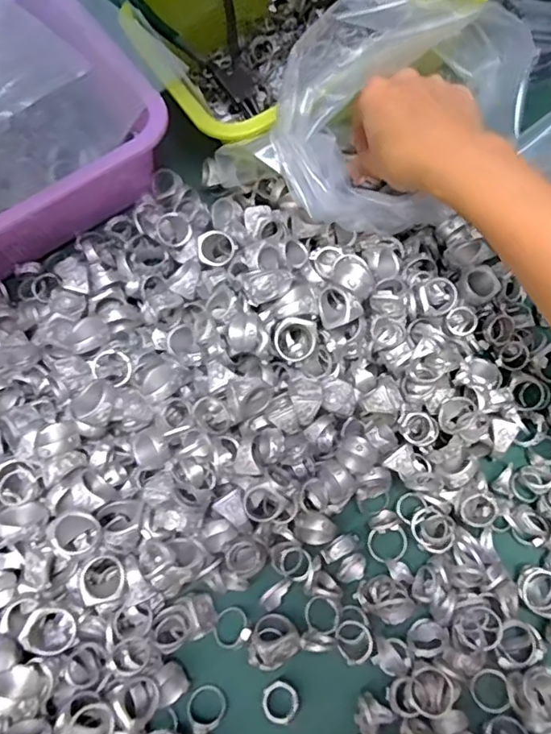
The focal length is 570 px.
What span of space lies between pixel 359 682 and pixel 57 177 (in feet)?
1.367

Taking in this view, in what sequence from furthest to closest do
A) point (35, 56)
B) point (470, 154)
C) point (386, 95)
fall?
point (35, 56)
point (386, 95)
point (470, 154)

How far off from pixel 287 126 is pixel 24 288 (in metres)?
0.247

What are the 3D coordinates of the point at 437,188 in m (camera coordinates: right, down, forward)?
(0.090, -0.098, 0.311)

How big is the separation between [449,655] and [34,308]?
0.373 meters

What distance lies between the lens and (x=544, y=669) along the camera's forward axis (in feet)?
1.025

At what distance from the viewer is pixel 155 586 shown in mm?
332

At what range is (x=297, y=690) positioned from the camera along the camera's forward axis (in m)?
0.335

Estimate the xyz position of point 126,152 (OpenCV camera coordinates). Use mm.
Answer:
(-113, -163, 445)

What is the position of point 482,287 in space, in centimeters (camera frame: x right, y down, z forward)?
(14.1, -5.4, 38.0)

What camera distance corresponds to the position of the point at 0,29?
47.9cm

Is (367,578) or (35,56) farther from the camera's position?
(35,56)

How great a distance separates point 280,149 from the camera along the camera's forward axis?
368 mm

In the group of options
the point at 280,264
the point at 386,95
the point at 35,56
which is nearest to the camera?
the point at 386,95

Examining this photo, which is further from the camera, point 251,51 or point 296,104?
point 251,51

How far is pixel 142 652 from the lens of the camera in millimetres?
330

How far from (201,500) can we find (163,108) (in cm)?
29.1

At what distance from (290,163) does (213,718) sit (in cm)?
34.1

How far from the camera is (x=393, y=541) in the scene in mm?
359

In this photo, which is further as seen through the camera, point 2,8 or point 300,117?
point 2,8

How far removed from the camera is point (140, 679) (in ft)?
1.045

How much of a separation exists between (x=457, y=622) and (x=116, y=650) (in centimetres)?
19.5

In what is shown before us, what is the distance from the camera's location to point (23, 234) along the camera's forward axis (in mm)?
440
